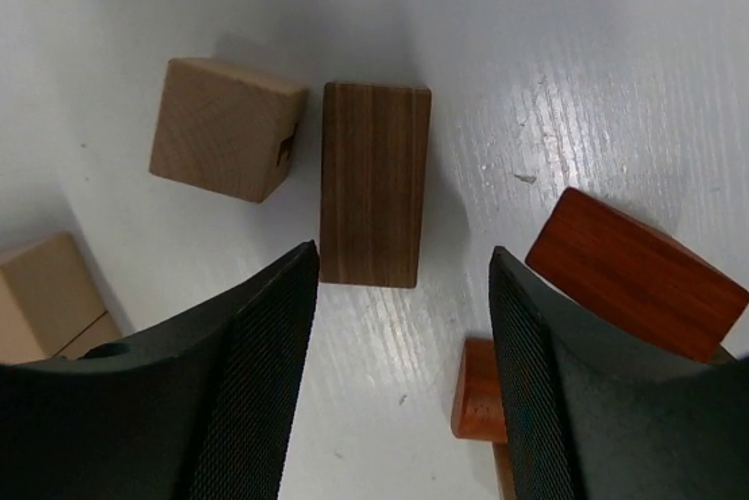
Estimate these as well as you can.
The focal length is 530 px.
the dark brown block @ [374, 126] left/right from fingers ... 0.8 cm to the left
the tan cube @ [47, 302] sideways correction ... 10.2 cm to the left
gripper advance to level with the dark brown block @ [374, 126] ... 2.7 cm
